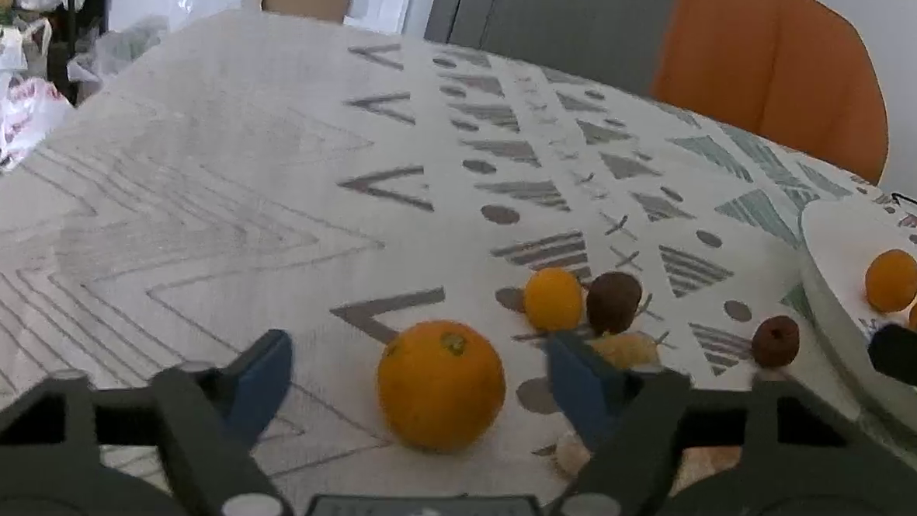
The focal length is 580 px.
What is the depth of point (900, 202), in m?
0.562
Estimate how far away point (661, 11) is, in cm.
160.5
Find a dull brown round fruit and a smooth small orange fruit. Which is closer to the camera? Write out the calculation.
Dull brown round fruit: at (616, 293), depth: about 22.2 cm
Smooth small orange fruit: at (439, 373), depth: about 15.6 cm
Comparison: 15.6 < 22.2
Closer to the camera: smooth small orange fruit
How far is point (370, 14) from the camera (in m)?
1.597
